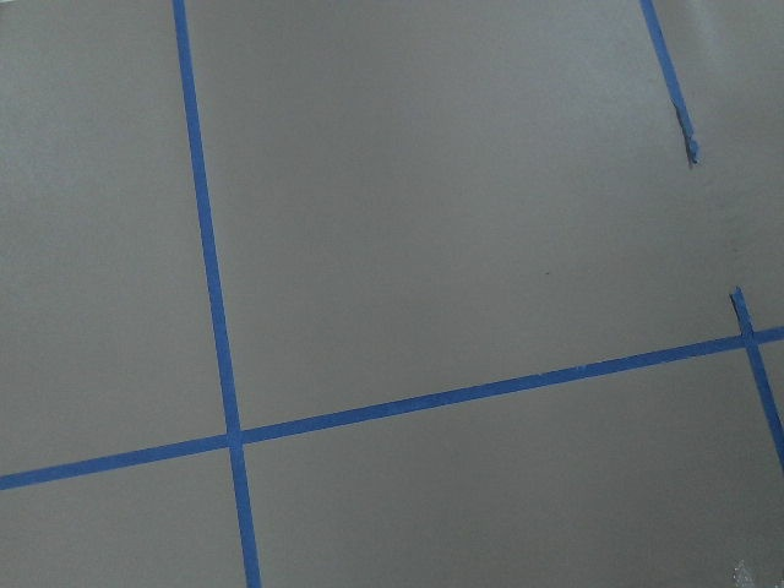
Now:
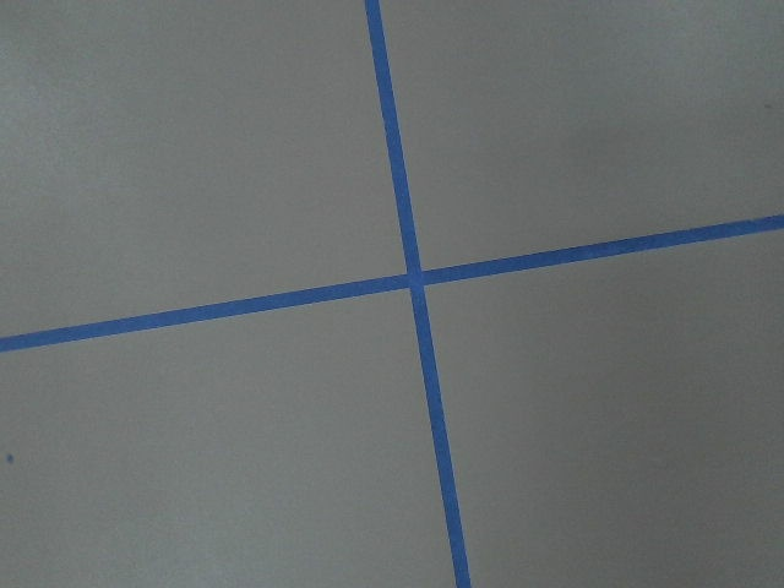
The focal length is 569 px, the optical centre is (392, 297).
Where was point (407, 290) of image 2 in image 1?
[226, 449]
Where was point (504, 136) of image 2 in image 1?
[316, 305]
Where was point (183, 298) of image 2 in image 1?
[14, 462]
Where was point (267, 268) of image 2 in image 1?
[96, 432]
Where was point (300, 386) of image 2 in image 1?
[121, 547]
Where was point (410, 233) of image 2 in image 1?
[231, 395]
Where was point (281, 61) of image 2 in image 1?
[120, 244]
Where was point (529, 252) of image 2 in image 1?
[340, 410]
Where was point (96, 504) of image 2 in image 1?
out of view
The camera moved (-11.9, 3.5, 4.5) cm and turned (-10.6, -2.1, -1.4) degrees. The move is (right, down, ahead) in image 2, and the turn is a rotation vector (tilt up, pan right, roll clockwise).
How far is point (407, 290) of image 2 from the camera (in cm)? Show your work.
Same point in image 1: (226, 449)
Lens distortion: small
Without the rotation = (226, 449) rotated by (10.6, 2.1, 1.4) degrees = (251, 336)
Disparity in x = 251 - 407 = -156 px
Pixels from centre = 251 - 392 = -141 px
Depth = (focal length · move right - pixels from centre · move ahead) / disparity = (569 · (-11.9) - (-141) · 4.5) / (-156) = (-6771.1 - (-634.5)) / (-156) = -6136.6 / (-156) = 39.3 cm
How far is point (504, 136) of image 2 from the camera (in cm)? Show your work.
Same point in image 1: (316, 305)
Lens distortion: small
Without the rotation = (316, 305) rotated by (10.6, 2.1, 1.4) degrees = (337, 197)
Disparity in x = 337 - 504 = -167 px
Pixels from centre = 337 - 392 = -55 px
Depth = (focal length · move right - pixels from centre · move ahead) / disparity = (569 · (-11.9) - (-55) · 4.5) / (-167) = (-6771.1 - (-247.5)) / (-167) = -6523.6 / (-167) = 39.1 cm
